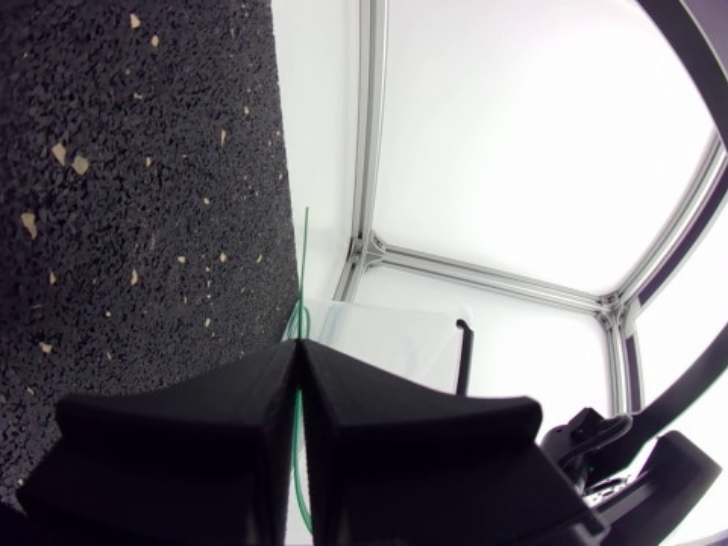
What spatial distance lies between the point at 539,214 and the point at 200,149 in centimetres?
71.7

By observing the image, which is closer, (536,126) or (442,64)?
(442,64)

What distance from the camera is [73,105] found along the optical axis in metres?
0.058

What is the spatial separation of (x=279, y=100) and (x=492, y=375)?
2.289 feet

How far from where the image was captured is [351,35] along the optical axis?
369mm

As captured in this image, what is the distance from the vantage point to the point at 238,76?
138 millimetres

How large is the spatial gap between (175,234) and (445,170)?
0.611 metres

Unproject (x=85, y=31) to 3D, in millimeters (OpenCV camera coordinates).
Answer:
(-70, -64, 51)

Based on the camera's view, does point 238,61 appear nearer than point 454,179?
Yes

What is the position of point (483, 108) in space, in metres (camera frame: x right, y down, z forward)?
(0.222, -0.283, 0.537)

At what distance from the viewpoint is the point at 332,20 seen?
27.8 cm

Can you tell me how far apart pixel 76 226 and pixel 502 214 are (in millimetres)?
746

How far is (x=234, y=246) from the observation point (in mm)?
182

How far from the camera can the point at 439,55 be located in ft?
1.572

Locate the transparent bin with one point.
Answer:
(393, 348)

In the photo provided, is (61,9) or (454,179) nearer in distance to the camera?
(61,9)

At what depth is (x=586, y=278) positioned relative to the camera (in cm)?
78.0

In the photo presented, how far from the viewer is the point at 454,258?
83.0cm
